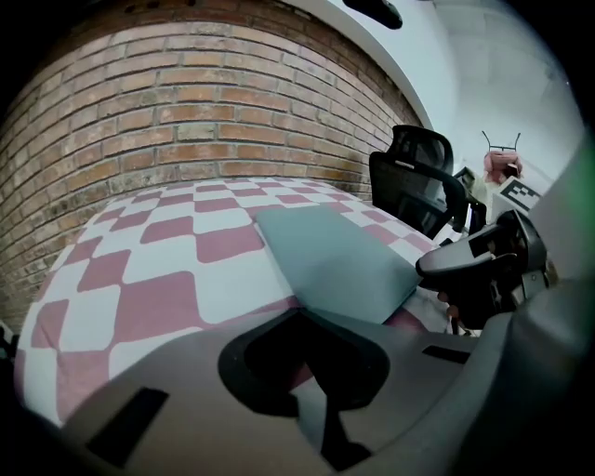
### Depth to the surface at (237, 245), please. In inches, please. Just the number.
6.6

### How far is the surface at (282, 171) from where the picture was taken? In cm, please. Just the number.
51.5

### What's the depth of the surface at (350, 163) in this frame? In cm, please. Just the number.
67.4

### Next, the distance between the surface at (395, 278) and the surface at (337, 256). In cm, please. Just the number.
7.8

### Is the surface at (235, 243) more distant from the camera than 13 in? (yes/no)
No.

